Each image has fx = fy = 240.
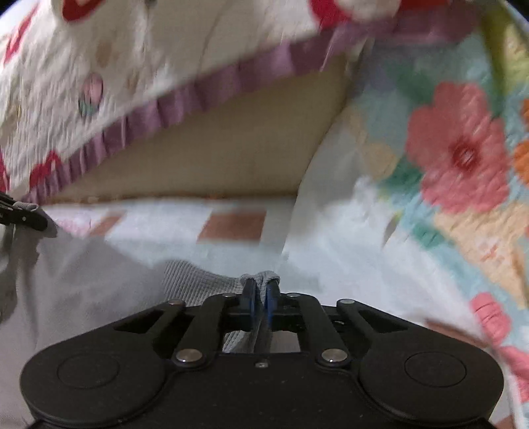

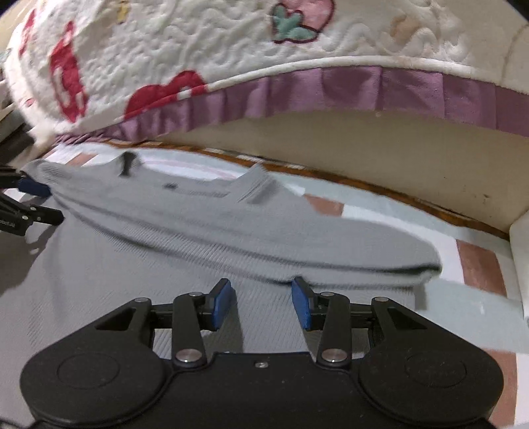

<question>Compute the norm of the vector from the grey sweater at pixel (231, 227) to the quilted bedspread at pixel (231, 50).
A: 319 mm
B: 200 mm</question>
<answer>B</answer>
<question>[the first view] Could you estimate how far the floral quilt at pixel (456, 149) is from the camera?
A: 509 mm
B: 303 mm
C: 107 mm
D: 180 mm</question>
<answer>D</answer>
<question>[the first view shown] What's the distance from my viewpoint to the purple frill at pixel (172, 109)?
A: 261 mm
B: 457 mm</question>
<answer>A</answer>
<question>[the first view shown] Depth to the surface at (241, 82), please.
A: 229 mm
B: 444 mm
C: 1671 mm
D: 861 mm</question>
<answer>A</answer>
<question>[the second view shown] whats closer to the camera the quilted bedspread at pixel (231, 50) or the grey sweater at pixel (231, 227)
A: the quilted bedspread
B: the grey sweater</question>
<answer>B</answer>
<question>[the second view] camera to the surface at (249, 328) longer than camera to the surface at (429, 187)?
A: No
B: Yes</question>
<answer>A</answer>
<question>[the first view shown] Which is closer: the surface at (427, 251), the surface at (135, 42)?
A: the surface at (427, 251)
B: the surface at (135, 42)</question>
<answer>A</answer>
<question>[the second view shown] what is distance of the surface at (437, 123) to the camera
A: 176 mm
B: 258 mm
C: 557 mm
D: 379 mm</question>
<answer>A</answer>
